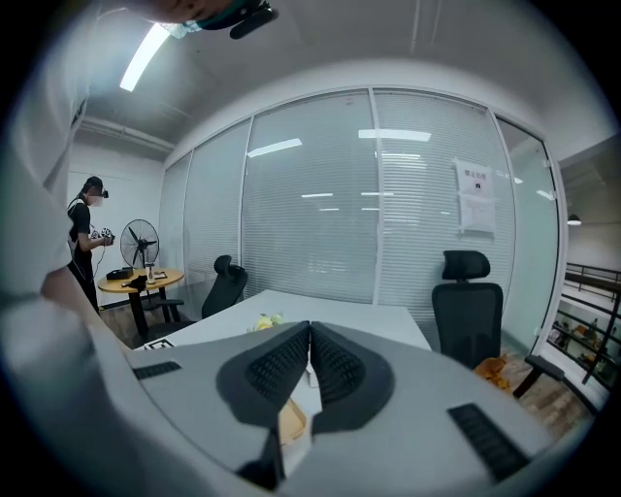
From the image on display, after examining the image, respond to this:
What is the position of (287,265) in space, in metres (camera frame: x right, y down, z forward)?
(-0.179, 0.128, 1.051)

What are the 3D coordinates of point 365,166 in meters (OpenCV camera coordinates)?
(0.343, -0.529, 0.850)

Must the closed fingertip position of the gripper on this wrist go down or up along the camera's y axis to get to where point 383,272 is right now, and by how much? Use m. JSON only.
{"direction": "down", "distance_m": 0.096}

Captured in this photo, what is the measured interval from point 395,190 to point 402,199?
6.8 centimetres

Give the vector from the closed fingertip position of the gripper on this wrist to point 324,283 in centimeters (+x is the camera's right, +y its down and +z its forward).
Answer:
(8.9, 19.0, 86.2)

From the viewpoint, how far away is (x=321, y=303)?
0.909m

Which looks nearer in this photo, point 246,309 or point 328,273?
point 246,309

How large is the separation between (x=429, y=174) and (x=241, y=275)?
145.0cm

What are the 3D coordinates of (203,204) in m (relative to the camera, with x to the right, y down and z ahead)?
(-1.205, -0.483, 1.367)

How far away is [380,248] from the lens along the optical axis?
84.2cm

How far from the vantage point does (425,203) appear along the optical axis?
29.32 inches

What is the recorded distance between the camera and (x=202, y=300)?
57.99 inches

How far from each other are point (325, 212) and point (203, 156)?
5.700 ft

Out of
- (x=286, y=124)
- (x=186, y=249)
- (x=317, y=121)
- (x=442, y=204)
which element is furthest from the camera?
(x=186, y=249)

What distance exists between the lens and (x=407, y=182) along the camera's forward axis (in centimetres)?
77.4

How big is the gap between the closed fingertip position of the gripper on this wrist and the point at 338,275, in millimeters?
856

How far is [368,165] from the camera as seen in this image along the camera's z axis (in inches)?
33.23

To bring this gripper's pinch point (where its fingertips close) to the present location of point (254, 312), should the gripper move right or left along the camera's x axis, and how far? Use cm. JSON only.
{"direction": "left", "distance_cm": 31.7}

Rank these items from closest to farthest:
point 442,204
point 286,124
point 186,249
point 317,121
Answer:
1. point 442,204
2. point 317,121
3. point 286,124
4. point 186,249

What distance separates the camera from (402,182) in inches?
30.84

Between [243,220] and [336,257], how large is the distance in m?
0.836

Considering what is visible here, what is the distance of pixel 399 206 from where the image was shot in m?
0.799

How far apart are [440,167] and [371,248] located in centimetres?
71.3

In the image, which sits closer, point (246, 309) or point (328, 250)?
point (246, 309)

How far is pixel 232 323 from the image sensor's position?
24.15 inches

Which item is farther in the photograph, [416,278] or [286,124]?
[286,124]

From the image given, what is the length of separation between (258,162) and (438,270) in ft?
5.091
